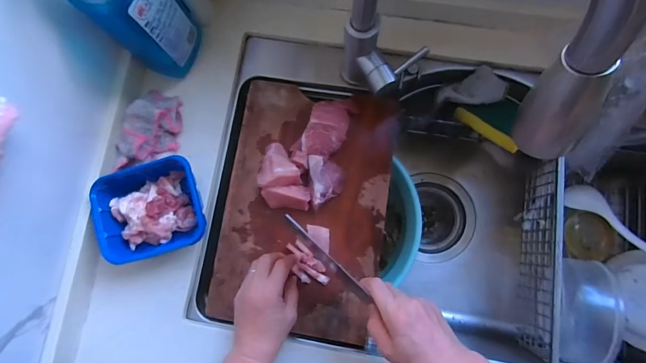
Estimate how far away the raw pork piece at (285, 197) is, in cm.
51.3
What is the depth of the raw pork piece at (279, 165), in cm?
50.9
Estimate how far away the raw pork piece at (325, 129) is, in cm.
52.7
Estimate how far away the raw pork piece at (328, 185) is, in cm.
51.5
